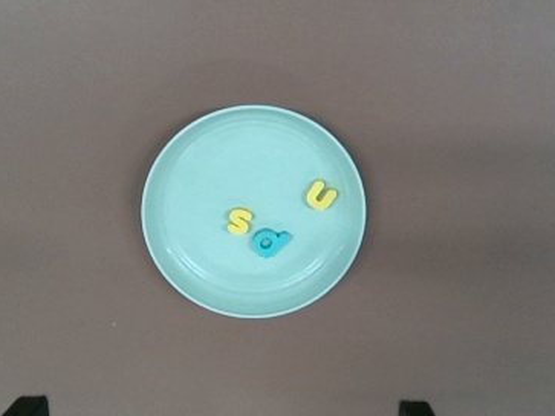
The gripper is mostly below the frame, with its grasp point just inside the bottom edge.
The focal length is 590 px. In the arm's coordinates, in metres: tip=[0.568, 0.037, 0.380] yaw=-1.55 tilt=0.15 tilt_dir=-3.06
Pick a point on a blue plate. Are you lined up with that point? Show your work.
Blue plate: at (256, 158)
Going straight down, the gripper lands at: (247, 154)
Gap right in the image ≈ 0.008 m
Gap up in the image ≈ -0.003 m
Image right, in the arm's axes = (cos(yaw), sin(yaw)) = (cos(-1.55), sin(-1.55)) = (0.021, -1.000)
Image up, in the arm's axes = (-sin(yaw), cos(yaw)) = (1.000, 0.021)
Move = gap right * image right + gap up * image up = 0.008 * (0.021, -1.000) + (-0.003) * (1.000, 0.021) = (-0.003, -0.008) m
New position = tip + move = (0.568, 0.037) + (-0.003, -0.008) = (0.565, 0.029) m
Distance to move = sqrt((-0.003)^2 + (-0.008)^2) = 0.009 m
Lined up (within 0.02 m)? 0.009 < 0.02, so yes
